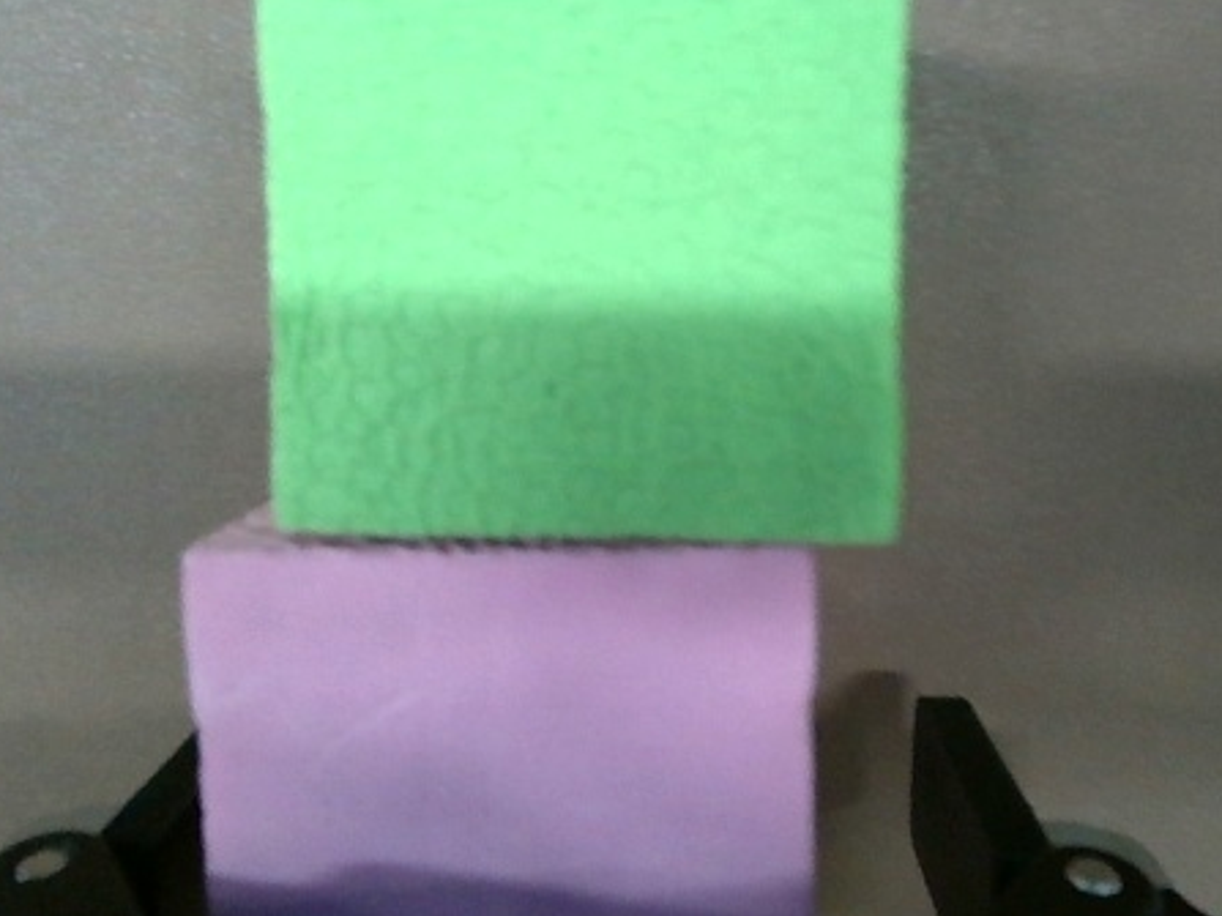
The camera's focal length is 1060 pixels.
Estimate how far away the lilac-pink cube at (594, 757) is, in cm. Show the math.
True size ≈ 5.7 cm
Endpoints: (200, 757), (813, 757)
Size in pixels = 813 − 200 = 613 px
Depth = focal length × true size / size in pixels = 1060 × 5.7 / 613 = 9.9 cm
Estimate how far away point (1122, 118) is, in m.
0.15
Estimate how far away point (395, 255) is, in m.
0.09
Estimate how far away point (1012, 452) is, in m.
0.15
